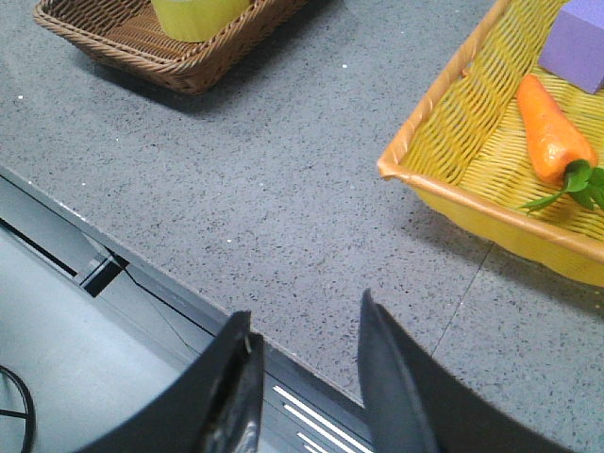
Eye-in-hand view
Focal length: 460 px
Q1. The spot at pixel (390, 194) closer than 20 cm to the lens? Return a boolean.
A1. False

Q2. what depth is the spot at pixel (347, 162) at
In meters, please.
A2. ~0.417 m.

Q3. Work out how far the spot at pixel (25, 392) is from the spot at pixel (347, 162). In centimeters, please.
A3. ~125.0 cm.

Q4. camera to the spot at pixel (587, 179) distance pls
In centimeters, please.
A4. ~30.2 cm.

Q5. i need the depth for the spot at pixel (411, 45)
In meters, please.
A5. ~0.509 m.

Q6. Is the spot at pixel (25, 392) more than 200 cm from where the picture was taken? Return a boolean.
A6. False

